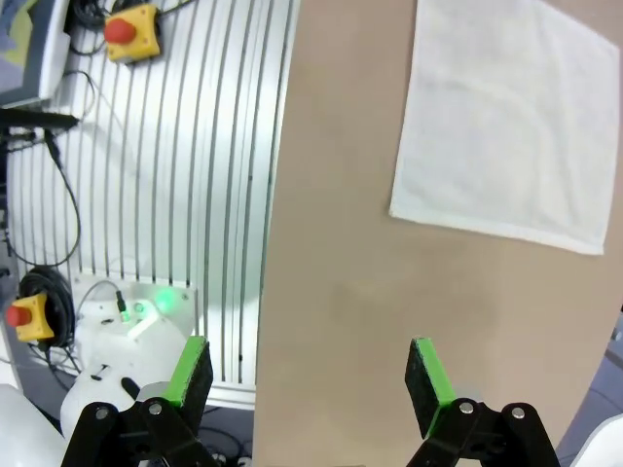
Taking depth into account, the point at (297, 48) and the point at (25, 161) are 21 in apart.
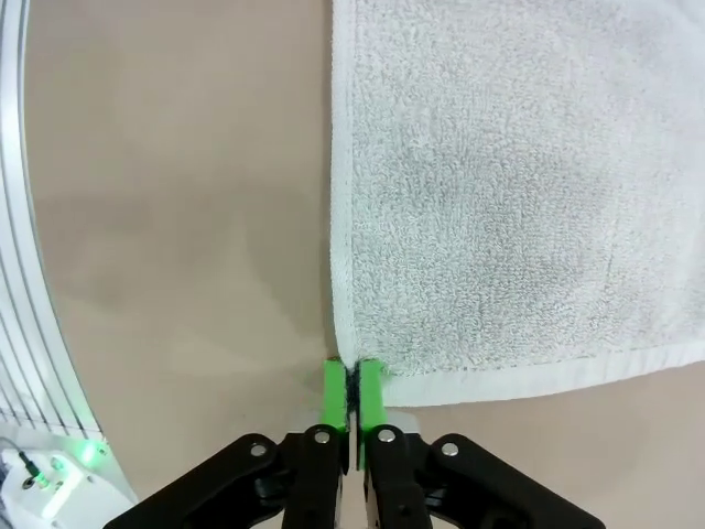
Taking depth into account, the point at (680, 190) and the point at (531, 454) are 6 in apart.
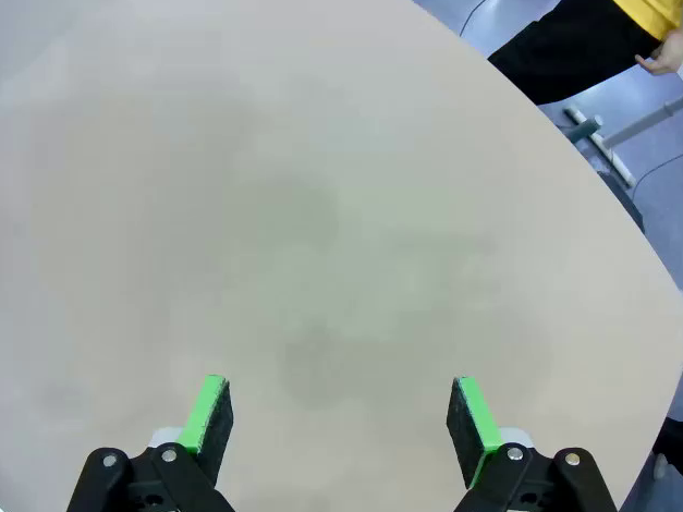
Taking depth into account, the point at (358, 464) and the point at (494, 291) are 7 in apart.
